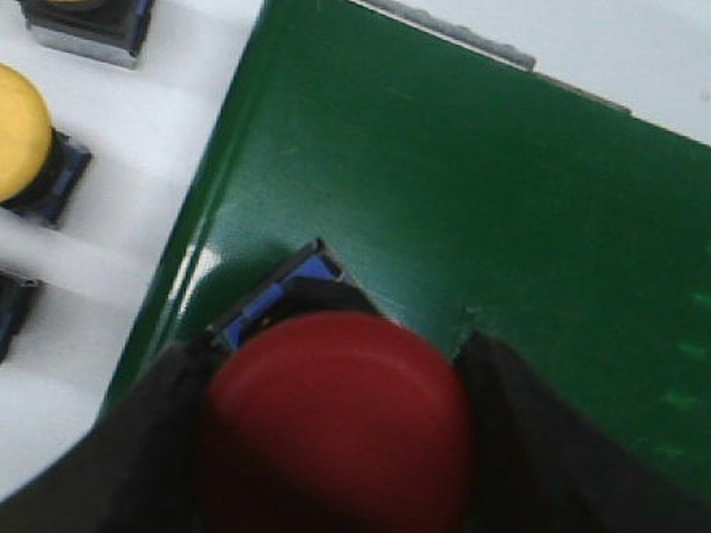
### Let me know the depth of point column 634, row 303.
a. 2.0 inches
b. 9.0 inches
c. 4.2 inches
b

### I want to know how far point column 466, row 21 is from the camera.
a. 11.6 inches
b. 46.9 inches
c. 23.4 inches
a

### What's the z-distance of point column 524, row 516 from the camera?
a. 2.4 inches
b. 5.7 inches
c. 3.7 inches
c

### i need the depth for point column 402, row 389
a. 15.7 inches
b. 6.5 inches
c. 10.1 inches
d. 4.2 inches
d

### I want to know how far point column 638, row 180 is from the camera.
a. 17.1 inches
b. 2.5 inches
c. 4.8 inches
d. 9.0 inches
d

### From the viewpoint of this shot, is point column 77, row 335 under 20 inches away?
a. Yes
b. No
a

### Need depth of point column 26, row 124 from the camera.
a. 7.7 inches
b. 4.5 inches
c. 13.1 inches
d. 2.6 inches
a

